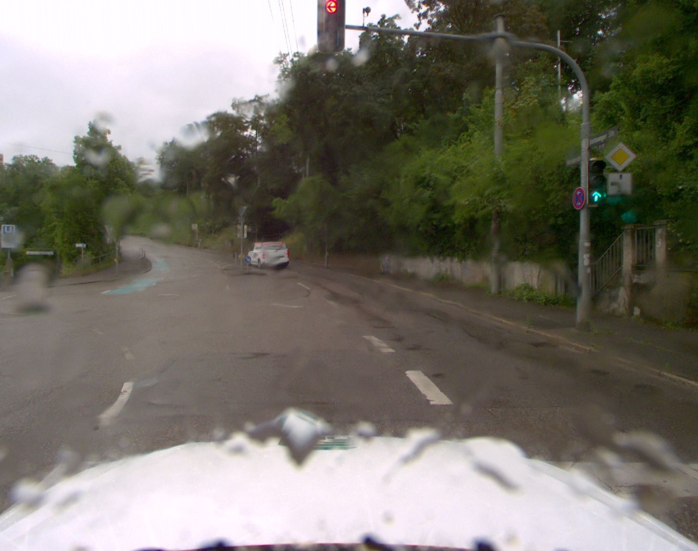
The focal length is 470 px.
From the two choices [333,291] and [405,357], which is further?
[333,291]

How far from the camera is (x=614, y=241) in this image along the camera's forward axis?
13104 millimetres

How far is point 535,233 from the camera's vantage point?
14134 millimetres

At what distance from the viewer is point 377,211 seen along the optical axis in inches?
1035

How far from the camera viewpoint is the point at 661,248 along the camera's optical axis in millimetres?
9891

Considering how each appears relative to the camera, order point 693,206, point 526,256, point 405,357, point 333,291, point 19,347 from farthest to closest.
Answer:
point 333,291, point 526,256, point 693,206, point 19,347, point 405,357

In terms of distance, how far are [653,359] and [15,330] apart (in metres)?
12.4

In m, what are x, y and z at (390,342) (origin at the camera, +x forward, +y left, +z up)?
(8.66, -0.70, -1.19)

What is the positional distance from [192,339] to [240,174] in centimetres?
4696

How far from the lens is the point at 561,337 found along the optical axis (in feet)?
29.2

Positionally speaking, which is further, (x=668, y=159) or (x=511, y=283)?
(x=511, y=283)

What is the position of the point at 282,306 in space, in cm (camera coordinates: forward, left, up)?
(1387, 205, -89)

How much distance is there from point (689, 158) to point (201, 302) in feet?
42.1

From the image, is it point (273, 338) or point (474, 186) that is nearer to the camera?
point (273, 338)

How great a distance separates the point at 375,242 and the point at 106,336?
2118 centimetres

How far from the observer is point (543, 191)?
13.3m

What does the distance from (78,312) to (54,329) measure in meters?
3.29

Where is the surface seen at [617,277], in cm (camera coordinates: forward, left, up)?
(1122, -601, -3)

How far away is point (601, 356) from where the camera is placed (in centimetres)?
765

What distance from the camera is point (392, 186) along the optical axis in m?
25.4

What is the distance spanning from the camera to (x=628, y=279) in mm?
10851

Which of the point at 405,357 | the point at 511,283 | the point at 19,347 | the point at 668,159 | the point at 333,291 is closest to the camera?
the point at 405,357

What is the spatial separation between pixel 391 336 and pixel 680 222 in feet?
19.7
